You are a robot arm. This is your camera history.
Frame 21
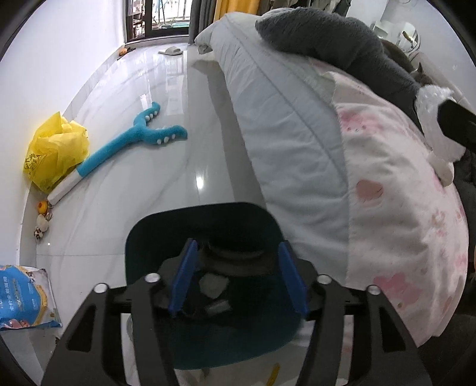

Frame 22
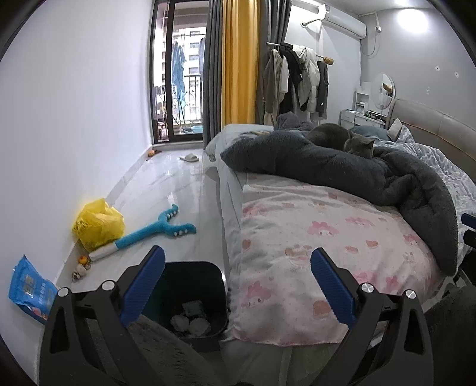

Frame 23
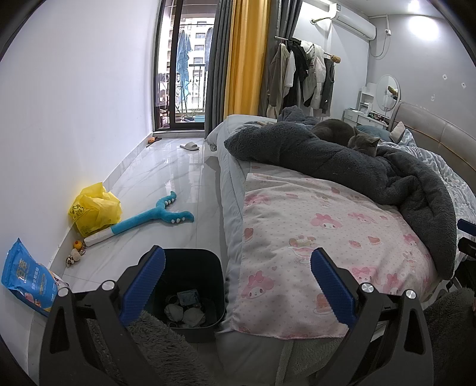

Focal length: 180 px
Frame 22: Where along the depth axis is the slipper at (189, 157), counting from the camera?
184.7 cm
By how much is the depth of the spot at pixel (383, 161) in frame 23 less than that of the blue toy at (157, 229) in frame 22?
45.9 cm
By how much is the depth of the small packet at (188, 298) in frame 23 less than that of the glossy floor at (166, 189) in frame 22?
79.8 cm
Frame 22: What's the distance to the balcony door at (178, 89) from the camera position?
266.7 cm
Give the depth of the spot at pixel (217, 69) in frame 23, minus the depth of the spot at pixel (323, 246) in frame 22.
131.5 cm
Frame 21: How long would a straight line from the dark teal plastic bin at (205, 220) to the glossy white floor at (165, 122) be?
60.7 cm
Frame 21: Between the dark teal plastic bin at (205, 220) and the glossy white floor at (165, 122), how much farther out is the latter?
41.8 cm
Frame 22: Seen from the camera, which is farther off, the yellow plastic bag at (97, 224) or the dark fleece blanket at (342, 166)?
the yellow plastic bag
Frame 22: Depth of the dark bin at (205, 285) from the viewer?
51.2 cm
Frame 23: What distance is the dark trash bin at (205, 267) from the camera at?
48.9 cm
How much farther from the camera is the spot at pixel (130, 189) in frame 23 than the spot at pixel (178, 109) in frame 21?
40.5 cm
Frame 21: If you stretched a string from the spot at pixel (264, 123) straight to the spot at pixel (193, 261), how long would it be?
30.9 cm
